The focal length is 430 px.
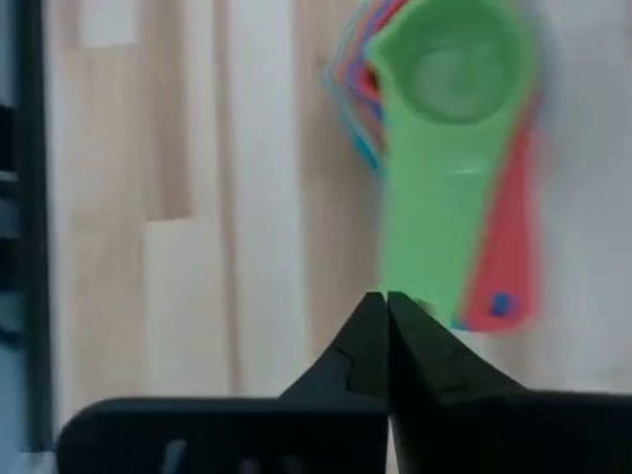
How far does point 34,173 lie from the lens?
252 millimetres

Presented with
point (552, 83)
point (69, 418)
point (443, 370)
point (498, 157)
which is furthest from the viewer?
point (69, 418)

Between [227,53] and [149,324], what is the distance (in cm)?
15.7

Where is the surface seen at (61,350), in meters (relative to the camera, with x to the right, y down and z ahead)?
(-0.141, 0.063, 0.242)

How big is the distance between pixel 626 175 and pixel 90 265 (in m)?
0.290

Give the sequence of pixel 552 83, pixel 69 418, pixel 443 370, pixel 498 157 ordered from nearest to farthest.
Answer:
pixel 443 370 < pixel 498 157 < pixel 552 83 < pixel 69 418

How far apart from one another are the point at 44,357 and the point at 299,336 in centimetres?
14.3

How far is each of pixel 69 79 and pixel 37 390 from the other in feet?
0.579

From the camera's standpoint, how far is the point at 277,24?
0.241 metres

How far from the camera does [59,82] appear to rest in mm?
257

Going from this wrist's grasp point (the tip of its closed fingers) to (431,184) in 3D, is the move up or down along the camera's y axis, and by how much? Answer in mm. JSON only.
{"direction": "up", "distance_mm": 38}

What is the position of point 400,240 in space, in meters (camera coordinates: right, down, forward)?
(0.031, 0.001, 0.157)

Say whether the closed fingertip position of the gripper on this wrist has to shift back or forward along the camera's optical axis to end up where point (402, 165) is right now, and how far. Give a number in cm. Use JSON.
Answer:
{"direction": "forward", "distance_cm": 4.6}

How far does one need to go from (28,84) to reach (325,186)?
0.187 m

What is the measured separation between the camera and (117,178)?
247 mm

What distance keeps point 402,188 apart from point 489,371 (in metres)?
0.098

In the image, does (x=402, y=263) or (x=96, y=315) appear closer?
(x=402, y=263)

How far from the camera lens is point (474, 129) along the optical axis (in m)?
0.151

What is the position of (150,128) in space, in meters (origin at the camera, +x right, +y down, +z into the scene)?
(-0.093, -0.061, 0.246)

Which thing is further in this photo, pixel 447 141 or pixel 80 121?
pixel 80 121

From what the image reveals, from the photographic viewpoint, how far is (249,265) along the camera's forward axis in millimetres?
232

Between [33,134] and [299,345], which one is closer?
[299,345]

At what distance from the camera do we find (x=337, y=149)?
0.757 feet

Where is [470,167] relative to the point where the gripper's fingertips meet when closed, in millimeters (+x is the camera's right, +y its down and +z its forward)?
(39, -44, 44)

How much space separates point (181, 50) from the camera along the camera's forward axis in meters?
0.248

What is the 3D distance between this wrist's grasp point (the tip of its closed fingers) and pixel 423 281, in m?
0.054

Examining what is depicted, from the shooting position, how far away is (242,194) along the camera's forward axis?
236 millimetres
